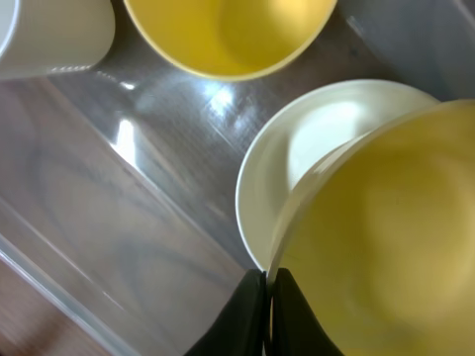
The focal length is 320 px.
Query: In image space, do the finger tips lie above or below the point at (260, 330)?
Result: Above
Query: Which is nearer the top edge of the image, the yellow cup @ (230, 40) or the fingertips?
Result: The yellow cup @ (230, 40)
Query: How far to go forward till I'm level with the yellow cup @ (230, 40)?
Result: ~0.13 m
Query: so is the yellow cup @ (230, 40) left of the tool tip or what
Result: Yep
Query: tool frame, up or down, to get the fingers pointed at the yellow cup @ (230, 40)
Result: Up
